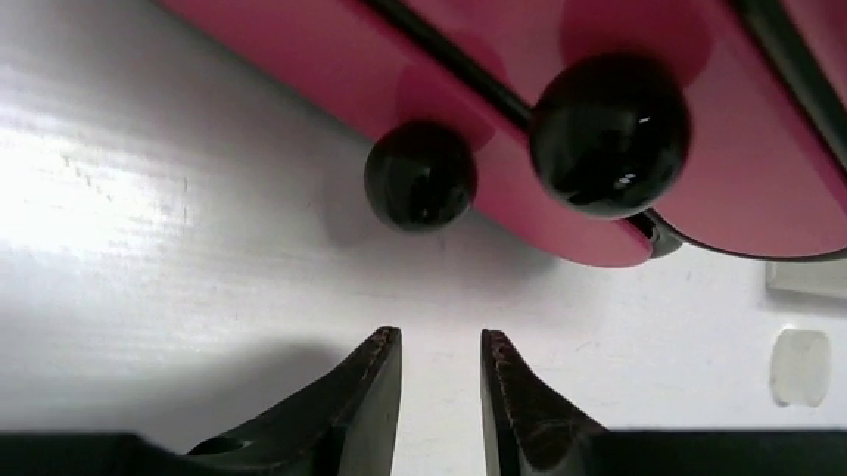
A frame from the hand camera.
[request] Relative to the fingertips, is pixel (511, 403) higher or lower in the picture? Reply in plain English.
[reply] Pixel (511, 403) is lower in the picture.
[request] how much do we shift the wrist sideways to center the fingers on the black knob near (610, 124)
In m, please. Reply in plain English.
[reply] Approximately 0.031 meters right.
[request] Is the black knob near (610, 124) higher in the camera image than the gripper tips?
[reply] Yes.
